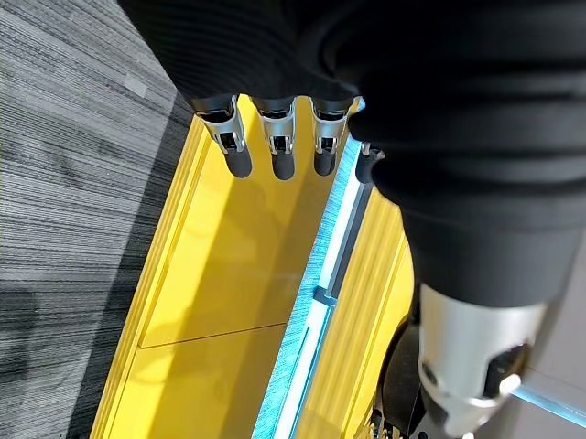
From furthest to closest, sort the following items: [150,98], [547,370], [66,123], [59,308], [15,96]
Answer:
1. [547,370]
2. [150,98]
3. [59,308]
4. [66,123]
5. [15,96]

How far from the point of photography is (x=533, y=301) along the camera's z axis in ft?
0.199

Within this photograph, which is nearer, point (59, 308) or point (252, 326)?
point (59, 308)

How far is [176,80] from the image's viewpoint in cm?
8.9

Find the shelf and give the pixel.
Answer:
[230,275]

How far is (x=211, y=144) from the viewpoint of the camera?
0.467 metres

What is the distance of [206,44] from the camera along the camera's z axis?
0.230 ft

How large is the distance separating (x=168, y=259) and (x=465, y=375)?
0.458 metres

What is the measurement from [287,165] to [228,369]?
23.33 inches

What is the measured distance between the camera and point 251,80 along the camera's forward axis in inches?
3.21

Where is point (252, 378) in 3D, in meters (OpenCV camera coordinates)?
(-0.119, 0.359, 0.726)

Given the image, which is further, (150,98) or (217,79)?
(150,98)

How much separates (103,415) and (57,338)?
0.645ft

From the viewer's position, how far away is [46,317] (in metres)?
0.524

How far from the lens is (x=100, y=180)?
550 mm

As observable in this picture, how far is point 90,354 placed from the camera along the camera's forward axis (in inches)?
23.59

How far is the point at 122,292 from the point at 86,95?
38.9cm

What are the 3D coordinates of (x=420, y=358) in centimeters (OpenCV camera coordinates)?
(3.6, 3.7, 8.6)
